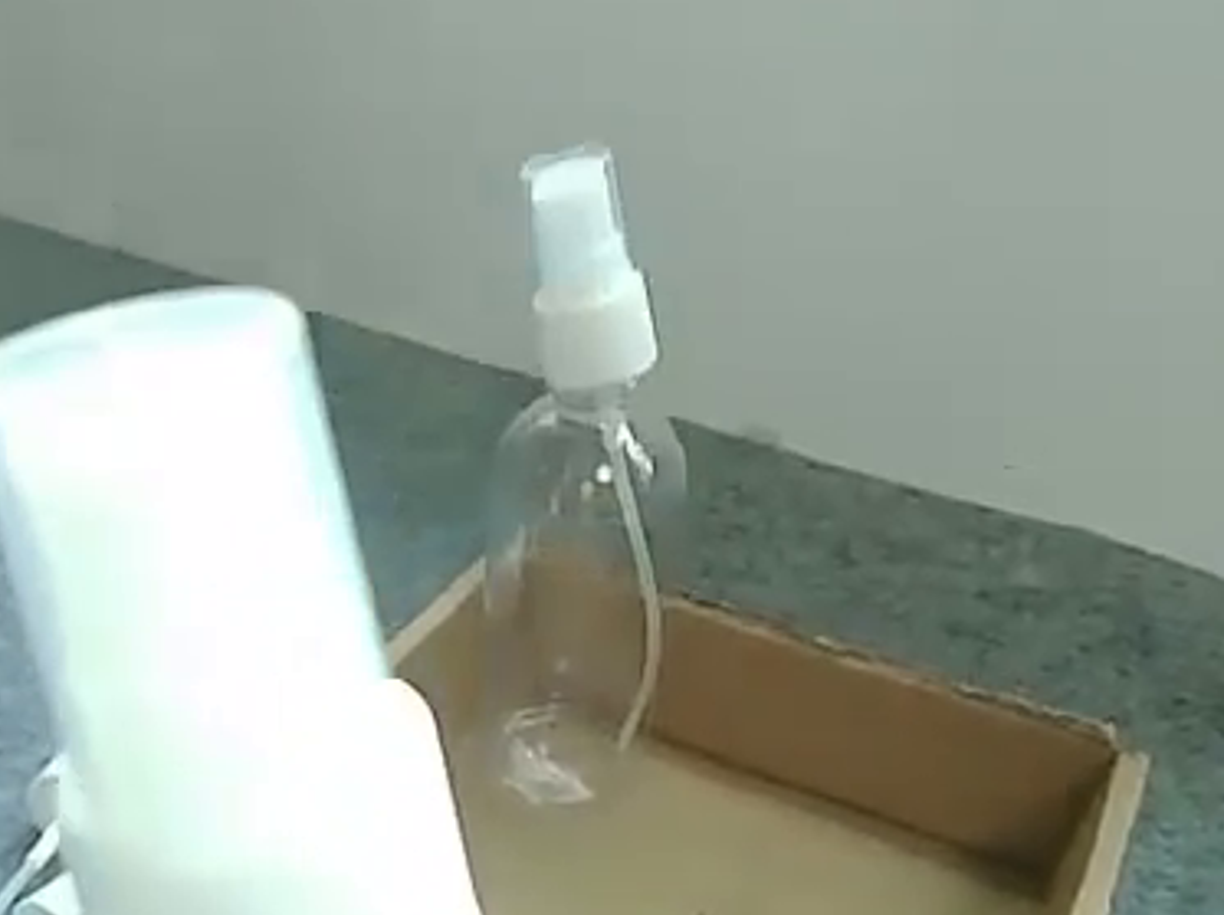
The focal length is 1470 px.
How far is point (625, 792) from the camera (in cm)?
35.6
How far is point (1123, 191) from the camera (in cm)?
39.8
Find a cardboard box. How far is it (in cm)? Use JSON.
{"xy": [867, 851], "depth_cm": 34.1}
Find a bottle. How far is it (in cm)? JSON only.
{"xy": [589, 473], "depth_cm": 30.3}
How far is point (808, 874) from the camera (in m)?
0.335
